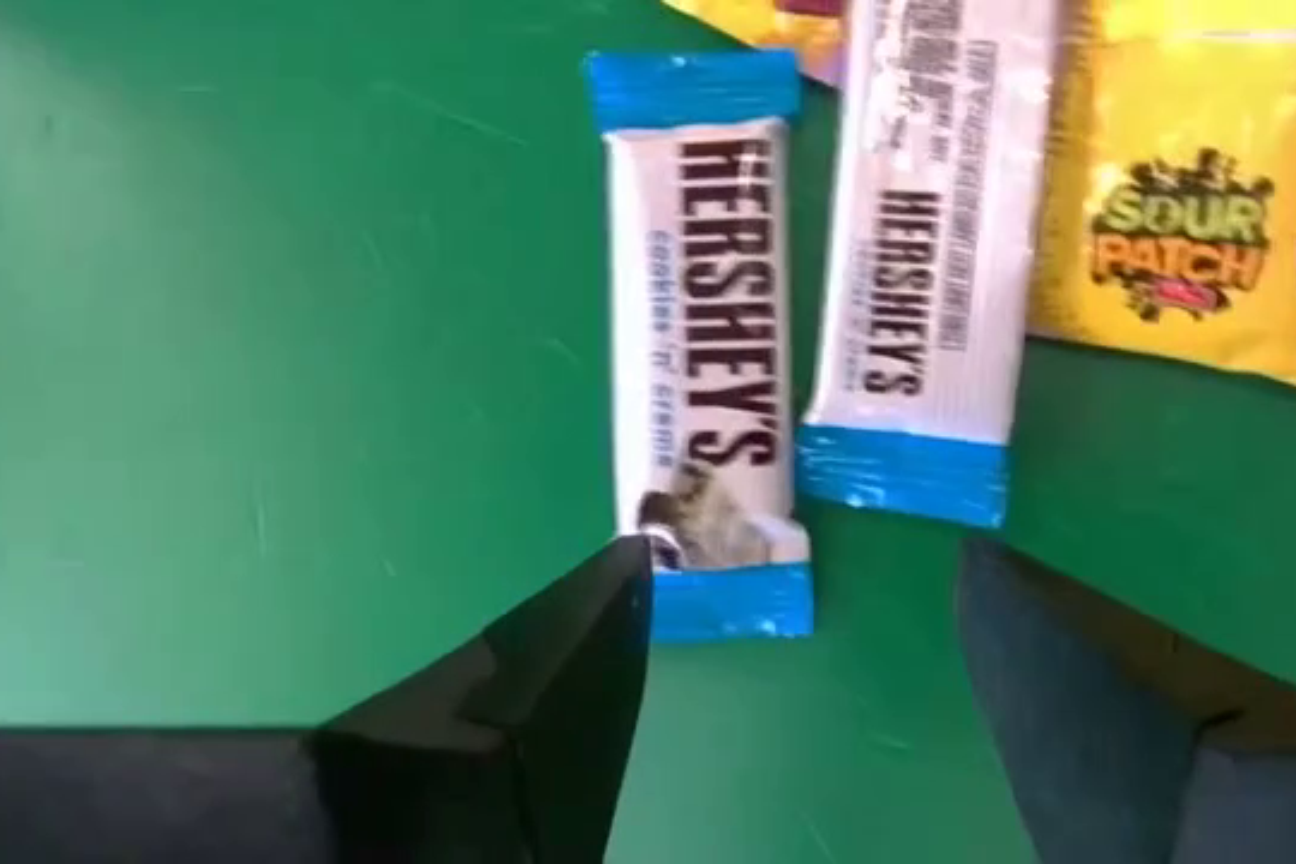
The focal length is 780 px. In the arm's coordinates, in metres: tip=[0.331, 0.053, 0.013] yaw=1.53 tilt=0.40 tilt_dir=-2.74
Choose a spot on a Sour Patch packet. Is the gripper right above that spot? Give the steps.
Sour Patch packet: at (1268, 217)
Where the gripper would land: (827, 553)
Offset right in the image ≈ 0.066 m
Offset up in the image ≈ 0.052 m
Image right, in the arm's axes = (cos(yaw), sin(yaw)) = (cos(1.53), sin(1.53)) = (0.041, 0.999)
Image up, in the arm's axes = (-sin(yaw), cos(yaw)) = (-0.999, 0.041)
Move = offset right × image right + offset up × image up = 0.066 × (0.041, 0.999) + 0.052 × (-0.999, 0.041) = (-0.049, 0.068) m
New position = tip + move = (0.331, 0.053) + (-0.049, 0.068) = (0.282, 0.121) m
Length of the move = √((-0.049)² + 0.068²) = 0.084 m
Lined up (within 0.02 m)? 0.084 ≥ 0.02, so no
